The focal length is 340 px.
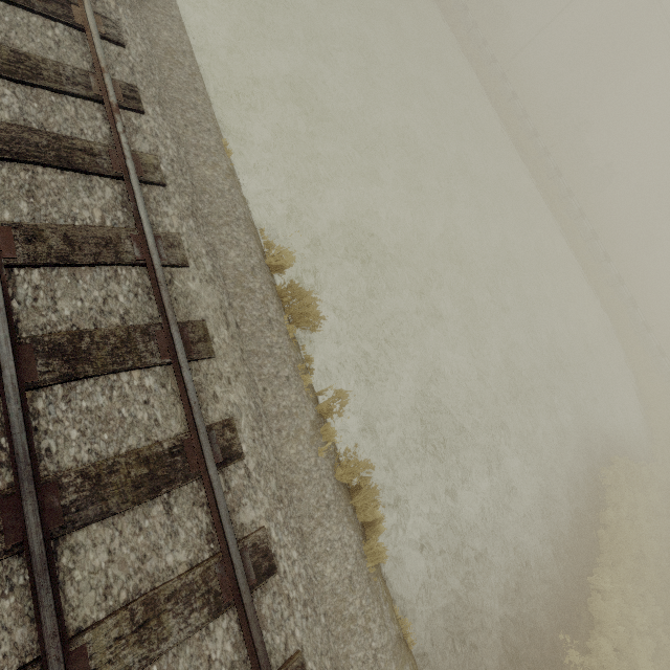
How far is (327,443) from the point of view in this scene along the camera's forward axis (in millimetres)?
5570

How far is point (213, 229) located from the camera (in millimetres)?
5590

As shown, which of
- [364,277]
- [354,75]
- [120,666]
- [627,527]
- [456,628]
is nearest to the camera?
[120,666]

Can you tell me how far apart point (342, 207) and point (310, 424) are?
6.94m

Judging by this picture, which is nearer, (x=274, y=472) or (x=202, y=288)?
(x=274, y=472)

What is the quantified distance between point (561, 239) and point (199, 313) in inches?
1104

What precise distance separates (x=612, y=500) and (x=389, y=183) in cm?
1394

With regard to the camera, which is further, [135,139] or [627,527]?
[627,527]

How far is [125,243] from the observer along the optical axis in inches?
174

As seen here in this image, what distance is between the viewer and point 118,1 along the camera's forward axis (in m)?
6.01

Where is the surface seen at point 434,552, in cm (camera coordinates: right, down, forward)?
(202, 438, 675)

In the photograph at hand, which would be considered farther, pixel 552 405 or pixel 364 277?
pixel 552 405

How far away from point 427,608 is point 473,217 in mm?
15188

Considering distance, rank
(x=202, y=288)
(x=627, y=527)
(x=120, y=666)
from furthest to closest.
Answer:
(x=627, y=527) > (x=202, y=288) > (x=120, y=666)

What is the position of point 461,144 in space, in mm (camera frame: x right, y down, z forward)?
(7178, -10812, 19062)

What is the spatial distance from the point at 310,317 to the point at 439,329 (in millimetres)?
5398

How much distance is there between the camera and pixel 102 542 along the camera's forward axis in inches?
129

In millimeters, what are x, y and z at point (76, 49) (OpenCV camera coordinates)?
(-3960, -4378, 5141)

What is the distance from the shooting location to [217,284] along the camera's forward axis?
16.9 feet

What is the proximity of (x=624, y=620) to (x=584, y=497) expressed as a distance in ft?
10.4

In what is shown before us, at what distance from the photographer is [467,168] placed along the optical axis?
715 inches
